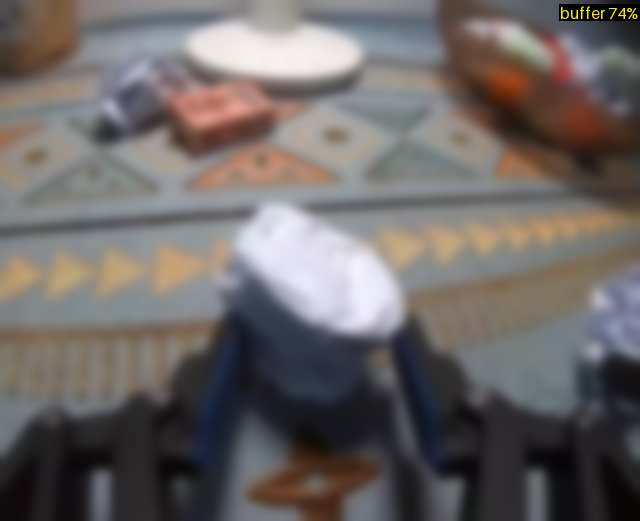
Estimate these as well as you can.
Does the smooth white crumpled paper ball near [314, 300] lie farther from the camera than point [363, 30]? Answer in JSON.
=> {"value": false}
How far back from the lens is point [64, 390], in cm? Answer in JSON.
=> {"value_cm": 11.5}
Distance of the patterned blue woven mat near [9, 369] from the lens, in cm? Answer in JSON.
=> {"value_cm": 11.2}
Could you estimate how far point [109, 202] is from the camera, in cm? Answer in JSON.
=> {"value_cm": 17.7}
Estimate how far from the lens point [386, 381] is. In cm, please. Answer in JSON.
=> {"value_cm": 14.2}
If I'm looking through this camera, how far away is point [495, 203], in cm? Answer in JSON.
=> {"value_cm": 22.2}
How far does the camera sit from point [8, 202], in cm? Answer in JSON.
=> {"value_cm": 16.3}
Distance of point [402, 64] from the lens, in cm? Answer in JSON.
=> {"value_cm": 34.6}
